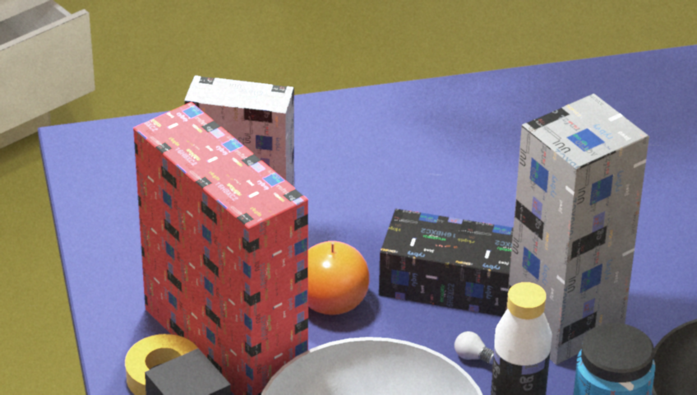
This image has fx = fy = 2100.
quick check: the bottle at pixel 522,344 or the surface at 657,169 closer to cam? The bottle at pixel 522,344 is nearer the lens.
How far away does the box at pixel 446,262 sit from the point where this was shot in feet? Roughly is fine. It's about 6 feet away.
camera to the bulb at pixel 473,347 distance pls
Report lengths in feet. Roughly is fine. About 6 feet from the camera.
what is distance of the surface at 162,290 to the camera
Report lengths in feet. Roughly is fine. I'd estimate 6 feet.
